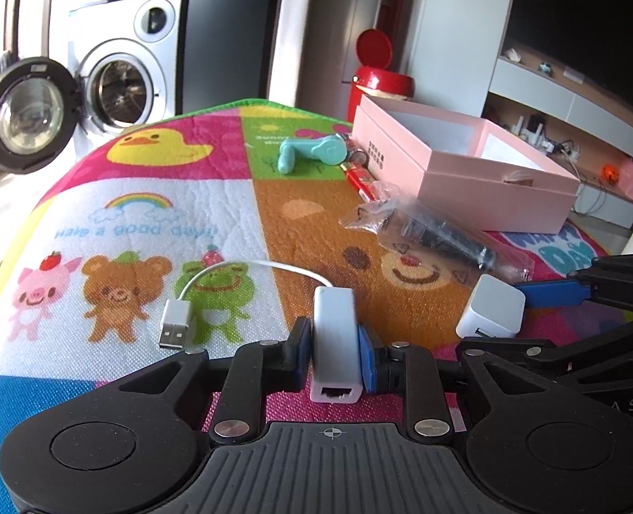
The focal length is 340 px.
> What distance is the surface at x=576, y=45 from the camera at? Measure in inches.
48.2 inches
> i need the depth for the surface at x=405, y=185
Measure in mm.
266 millimeters
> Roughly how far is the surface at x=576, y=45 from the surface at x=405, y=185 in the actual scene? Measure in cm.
207.4 centimeters
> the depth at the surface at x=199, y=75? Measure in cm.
109.3 centimeters
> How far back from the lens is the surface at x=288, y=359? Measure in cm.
10.2 centimeters
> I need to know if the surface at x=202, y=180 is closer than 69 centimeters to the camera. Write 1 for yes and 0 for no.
1
